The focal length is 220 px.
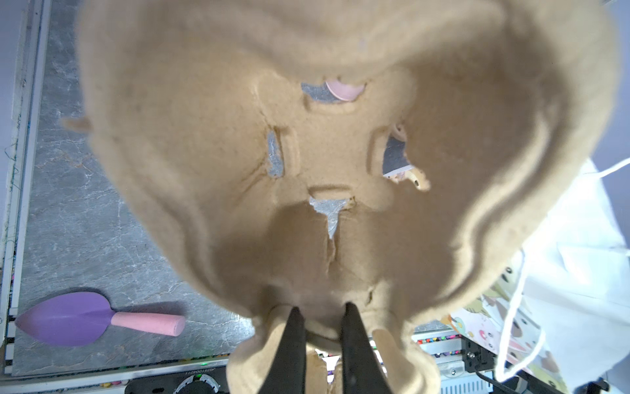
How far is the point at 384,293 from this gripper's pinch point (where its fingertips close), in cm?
3.0

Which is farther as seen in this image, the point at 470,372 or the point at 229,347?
the point at 470,372

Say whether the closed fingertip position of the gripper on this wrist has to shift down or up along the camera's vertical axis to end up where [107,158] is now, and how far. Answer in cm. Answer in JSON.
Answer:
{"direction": "up", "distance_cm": 5.9}

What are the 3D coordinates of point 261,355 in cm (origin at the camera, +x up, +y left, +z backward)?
(-6.0, 2.3, -8.8)

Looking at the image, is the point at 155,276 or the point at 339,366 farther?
the point at 155,276

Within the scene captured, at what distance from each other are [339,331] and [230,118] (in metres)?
0.08

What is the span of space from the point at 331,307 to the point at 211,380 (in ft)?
1.14

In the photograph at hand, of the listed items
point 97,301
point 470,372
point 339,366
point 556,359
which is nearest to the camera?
point 339,366

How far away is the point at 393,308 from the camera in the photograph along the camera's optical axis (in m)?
0.09

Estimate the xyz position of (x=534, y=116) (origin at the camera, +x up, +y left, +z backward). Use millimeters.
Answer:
(15, -46, -47)

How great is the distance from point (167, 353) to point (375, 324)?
419 millimetres

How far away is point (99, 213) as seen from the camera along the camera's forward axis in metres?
0.35

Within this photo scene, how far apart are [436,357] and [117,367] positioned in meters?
0.56

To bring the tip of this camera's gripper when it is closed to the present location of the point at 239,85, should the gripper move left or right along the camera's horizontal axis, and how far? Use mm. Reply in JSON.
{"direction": "left", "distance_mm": 22}

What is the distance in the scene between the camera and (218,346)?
1.222 feet

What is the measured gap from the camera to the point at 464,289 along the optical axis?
0.07 meters

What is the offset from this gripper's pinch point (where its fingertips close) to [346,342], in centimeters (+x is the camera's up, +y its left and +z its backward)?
(0.5, -1.0, 2.2)

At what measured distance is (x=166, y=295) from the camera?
1.183ft

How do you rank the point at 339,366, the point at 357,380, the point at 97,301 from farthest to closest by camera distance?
1. the point at 97,301
2. the point at 339,366
3. the point at 357,380

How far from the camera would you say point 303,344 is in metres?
0.07

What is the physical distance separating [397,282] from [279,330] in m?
0.05

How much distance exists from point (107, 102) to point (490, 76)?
8.5 cm

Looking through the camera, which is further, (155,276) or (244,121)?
(155,276)

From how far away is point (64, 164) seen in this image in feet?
1.14

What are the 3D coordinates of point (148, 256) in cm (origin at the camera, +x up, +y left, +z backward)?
(-9.5, 27.8, -36.0)

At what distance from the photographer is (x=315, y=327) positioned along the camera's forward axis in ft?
0.28

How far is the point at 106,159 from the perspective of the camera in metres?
0.05
